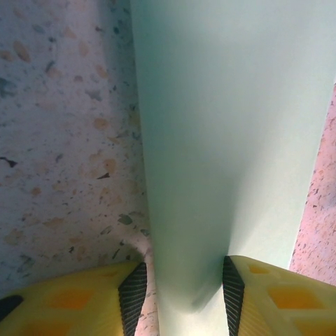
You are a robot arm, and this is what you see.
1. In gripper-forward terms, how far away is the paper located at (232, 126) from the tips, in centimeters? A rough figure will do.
1
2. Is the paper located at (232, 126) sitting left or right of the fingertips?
right
